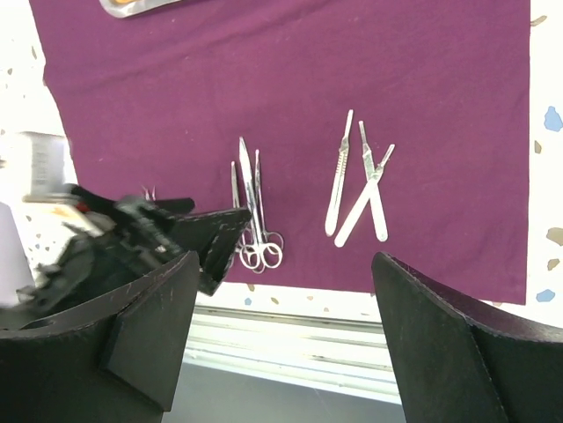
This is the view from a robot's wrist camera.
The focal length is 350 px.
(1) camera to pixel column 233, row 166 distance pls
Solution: approximately 417 millimeters
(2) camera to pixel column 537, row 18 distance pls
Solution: approximately 266 millimeters
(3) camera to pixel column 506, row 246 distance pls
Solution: approximately 315 millimeters
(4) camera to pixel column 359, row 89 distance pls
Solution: approximately 335 millimeters
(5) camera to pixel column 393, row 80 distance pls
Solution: approximately 320 millimeters
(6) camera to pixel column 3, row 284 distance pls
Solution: approximately 716 millimeters
